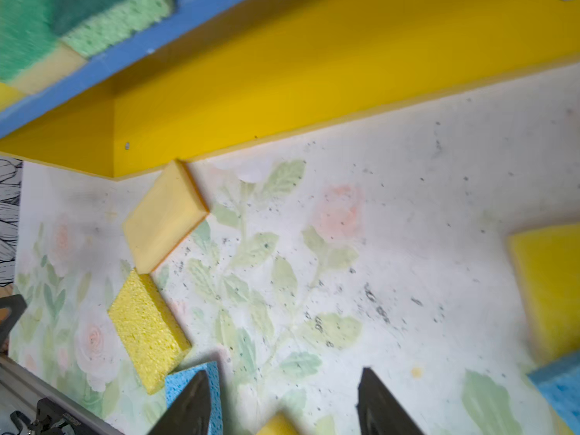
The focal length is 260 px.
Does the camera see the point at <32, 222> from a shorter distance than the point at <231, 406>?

No

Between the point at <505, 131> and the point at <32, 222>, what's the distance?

Around 0.70 meters

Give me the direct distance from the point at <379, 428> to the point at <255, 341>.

Around 0.20 meters

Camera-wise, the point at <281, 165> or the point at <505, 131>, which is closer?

The point at <505, 131>

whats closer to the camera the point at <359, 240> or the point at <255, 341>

The point at <359, 240>

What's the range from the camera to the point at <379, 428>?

Around 0.07 meters

